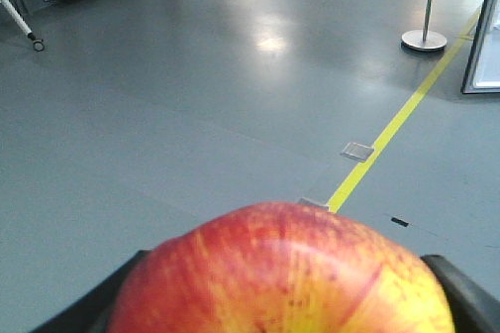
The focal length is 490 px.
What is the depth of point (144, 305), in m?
0.086
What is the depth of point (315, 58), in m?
2.852
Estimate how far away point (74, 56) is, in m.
2.822
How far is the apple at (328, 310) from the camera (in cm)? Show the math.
Real span ≈ 6.2 cm
Endpoints: (113, 310), (449, 310)
Span in the image = 449 - 113 = 336 px
Distance from the camera = focal length · real span / span in the image = 490 · 6.2 / 336 = 9.0 cm
